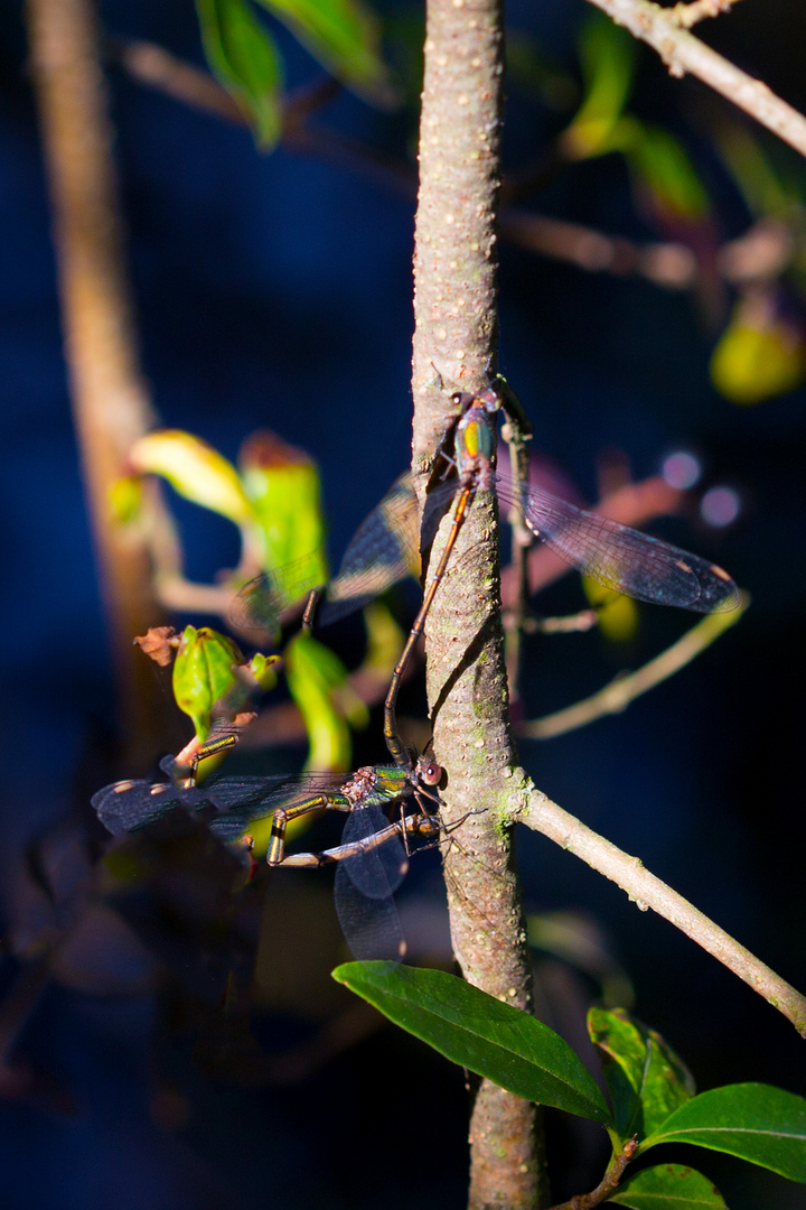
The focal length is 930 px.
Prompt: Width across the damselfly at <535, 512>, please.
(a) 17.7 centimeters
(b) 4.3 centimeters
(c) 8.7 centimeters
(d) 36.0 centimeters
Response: (b)

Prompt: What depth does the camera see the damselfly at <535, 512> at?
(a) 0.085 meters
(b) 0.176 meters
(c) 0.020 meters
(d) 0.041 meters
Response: (a)

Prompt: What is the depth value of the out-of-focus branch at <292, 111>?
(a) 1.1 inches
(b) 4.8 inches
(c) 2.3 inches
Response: (b)

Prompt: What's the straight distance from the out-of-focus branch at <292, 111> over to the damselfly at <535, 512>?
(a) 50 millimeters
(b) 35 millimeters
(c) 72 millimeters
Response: (c)

